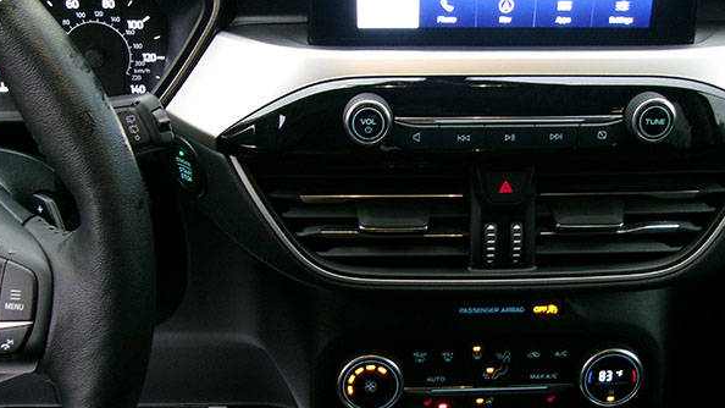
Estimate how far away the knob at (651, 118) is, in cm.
56.5
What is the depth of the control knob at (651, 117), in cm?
56.5
